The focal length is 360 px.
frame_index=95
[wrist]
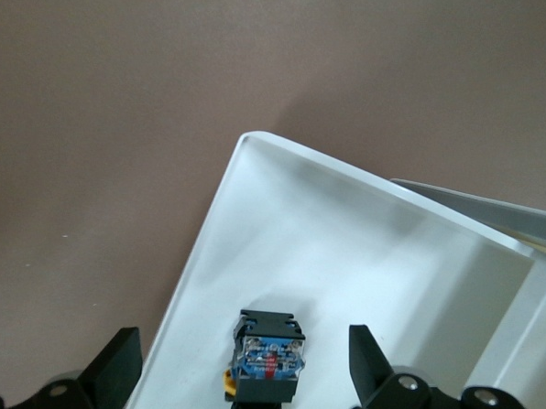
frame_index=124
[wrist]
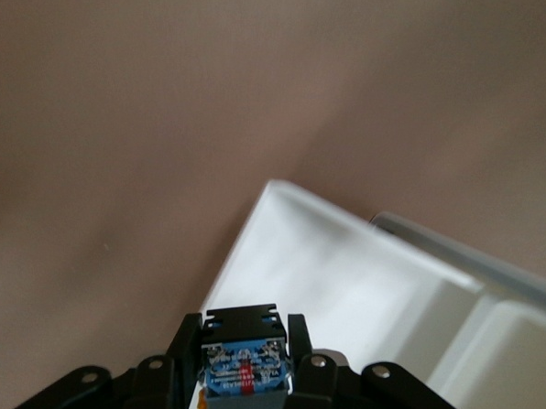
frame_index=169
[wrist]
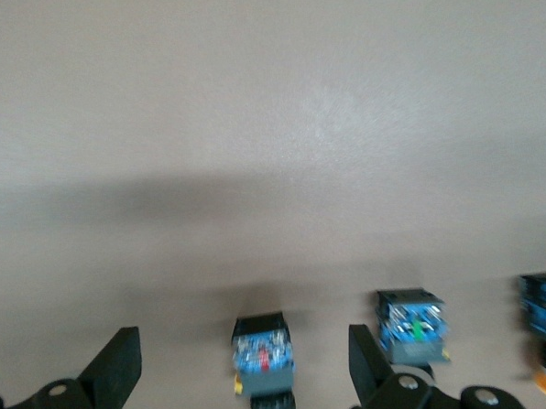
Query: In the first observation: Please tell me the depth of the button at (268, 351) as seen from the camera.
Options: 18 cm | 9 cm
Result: 18 cm
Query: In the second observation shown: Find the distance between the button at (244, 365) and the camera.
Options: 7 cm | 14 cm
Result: 14 cm
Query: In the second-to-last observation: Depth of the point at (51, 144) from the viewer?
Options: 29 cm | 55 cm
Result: 29 cm
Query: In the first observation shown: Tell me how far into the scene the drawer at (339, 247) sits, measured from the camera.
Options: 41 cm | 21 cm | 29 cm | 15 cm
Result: 21 cm
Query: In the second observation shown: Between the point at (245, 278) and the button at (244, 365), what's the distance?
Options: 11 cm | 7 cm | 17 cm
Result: 11 cm
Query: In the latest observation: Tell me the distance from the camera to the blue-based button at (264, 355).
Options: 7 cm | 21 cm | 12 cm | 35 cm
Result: 21 cm
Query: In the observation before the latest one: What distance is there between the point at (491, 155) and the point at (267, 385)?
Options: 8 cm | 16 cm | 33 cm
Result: 33 cm
